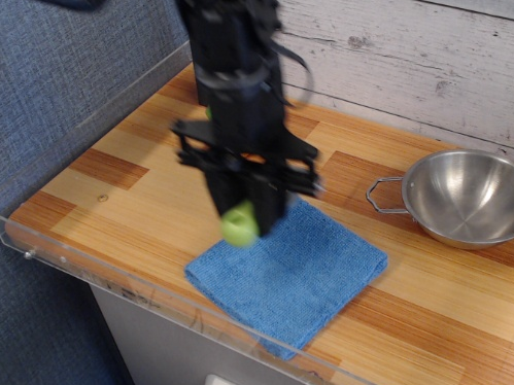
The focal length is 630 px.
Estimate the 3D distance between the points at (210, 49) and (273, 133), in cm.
6.7
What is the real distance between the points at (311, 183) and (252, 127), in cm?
4.8
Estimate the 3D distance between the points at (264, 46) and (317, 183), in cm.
8.7
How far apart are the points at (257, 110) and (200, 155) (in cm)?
5.9
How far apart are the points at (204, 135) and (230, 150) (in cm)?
2.4
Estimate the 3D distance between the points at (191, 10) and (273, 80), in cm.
6.2
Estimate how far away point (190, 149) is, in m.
0.408
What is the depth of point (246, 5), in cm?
31.9
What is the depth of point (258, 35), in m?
0.333
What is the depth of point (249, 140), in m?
0.367
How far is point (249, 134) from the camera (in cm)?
36.5
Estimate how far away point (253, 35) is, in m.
0.334
